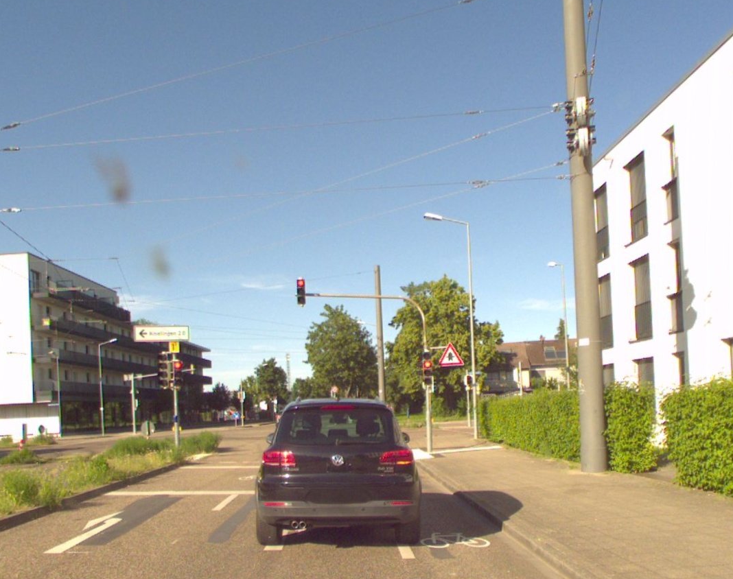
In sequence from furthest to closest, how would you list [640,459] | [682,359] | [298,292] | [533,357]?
[533,357], [298,292], [682,359], [640,459]

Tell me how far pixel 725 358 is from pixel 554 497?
26.5ft

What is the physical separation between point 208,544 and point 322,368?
62860 mm

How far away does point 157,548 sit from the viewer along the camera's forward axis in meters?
6.88

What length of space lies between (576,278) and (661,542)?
764 centimetres

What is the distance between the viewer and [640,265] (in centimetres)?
2015

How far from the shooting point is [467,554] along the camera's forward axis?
21.5 feet

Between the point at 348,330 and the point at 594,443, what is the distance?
188ft

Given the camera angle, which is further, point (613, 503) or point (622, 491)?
point (622, 491)

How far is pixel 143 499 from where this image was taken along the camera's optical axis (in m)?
10.8

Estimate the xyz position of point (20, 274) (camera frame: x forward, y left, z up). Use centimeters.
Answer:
(5865, 3068, 115)

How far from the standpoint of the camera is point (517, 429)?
19.0 meters

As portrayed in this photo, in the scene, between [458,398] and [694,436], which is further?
[458,398]

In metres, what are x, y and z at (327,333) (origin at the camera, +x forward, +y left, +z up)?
(70.46, 4.29, -4.70)

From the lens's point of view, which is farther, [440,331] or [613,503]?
[440,331]

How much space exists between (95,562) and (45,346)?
60.6m

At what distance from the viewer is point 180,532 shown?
7885mm

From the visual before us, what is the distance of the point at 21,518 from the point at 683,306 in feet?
51.3

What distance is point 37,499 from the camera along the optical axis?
31.7 feet

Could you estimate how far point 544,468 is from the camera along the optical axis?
14.0 meters

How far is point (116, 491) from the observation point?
12184 millimetres

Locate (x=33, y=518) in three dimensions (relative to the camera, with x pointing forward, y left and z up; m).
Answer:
(8.98, 4.80, -3.22)

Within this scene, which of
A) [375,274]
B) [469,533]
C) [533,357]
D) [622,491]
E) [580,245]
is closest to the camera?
[469,533]
